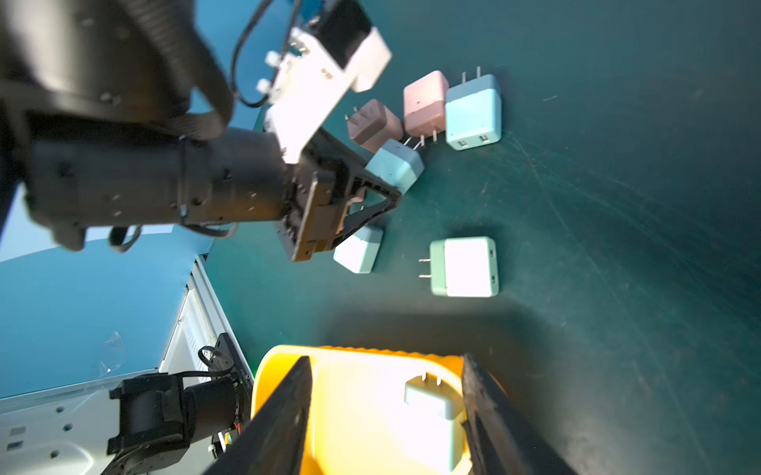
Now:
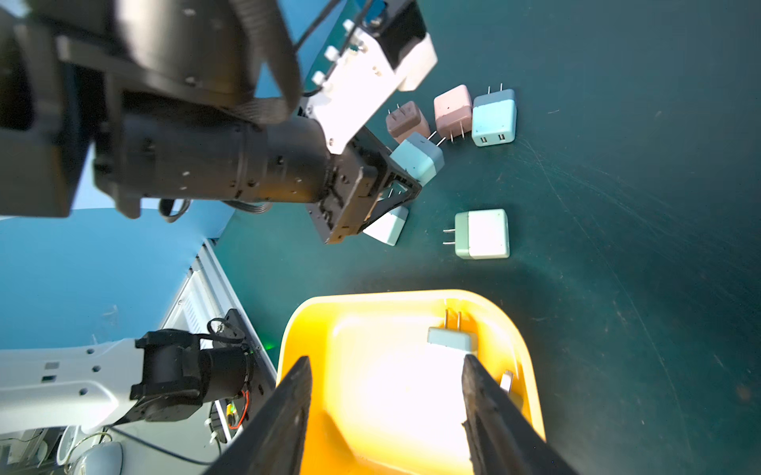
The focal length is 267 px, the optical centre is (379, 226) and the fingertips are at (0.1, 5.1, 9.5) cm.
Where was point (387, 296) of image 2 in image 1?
[354, 353]
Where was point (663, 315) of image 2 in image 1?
[704, 387]
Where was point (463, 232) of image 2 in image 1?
[439, 267]
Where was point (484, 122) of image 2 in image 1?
[459, 121]
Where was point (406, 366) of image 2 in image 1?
[387, 419]
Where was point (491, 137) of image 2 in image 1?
[471, 139]
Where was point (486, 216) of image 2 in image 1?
[466, 246]
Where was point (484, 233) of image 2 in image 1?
[465, 269]
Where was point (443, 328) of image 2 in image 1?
[421, 388]
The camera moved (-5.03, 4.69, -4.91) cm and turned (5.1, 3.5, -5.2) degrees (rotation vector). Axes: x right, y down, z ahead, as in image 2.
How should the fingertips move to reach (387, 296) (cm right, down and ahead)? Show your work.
Same point in image 1: (354, 353)
Lens distortion: small
With the camera's turn undone = (354, 353) rotated by (-5.1, -3.5, 5.2) degrees = (323, 381)
Shift in y = 381 - 296 = 85 px
Pixels from centre = 381 - 226 = 155 px
Depth = (focal length * move down - pixels from centre * move ahead) / shift = (267 * 4.69 - 155 * (-4.91)) / 85 = (1252.23 - (-761.05)) / 85 = 2013.28 / 85 = 23.7 cm
Right of the camera: about 0.7 cm
Down from the camera: about 5.8 cm
Offset = (right, down, depth) - fingertips = (0.7, 5.8, 23.7) - (0.1, 5.1, 9.5) = (0.6, 0.7, 14.2) cm
If I closed now, would that point be between the fingertips? no
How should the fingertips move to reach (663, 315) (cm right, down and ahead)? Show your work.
Same point in image 1: (704, 387)
Lens distortion: small
With the camera's turn undone = (704, 387) rotated by (-5.1, -3.5, 5.2) degrees = (668, 437)
Shift in y = 437 - 315 = 122 px
Pixels from centre = 437 - 226 = 211 px
Depth = (focal length * move down - pixels from centre * move ahead) / shift = (267 * 4.69 - 211 * (-4.91)) / 122 = (1252.23 - (-1036.01)) / 122 = 2288.24 / 122 = 18.8 cm
Right of the camera: about 20.0 cm
Down from the camera: about 5.9 cm
Offset = (right, down, depth) - fingertips = (20.0, 5.9, 18.8) - (0.1, 5.1, 9.5) = (19.9, 0.8, 9.3) cm
If I closed now, would that point be between the fingertips? no
